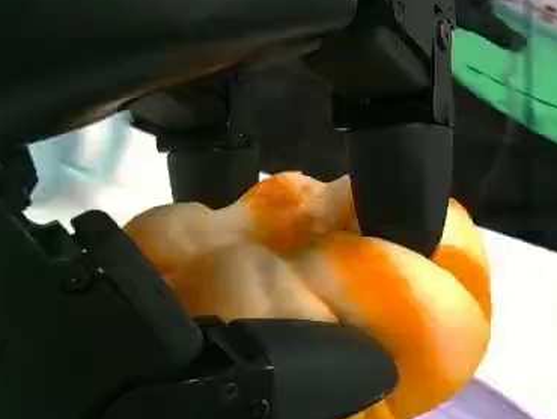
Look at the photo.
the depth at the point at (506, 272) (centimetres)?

About 49.8 centimetres

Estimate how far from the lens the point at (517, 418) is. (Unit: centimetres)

About 29.1 centimetres

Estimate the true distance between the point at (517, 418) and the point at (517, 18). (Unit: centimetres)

About 104.1 centimetres

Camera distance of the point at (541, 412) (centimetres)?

About 35.5 centimetres

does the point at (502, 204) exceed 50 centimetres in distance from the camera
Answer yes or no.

Yes

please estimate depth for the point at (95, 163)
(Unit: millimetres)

About 389 millimetres

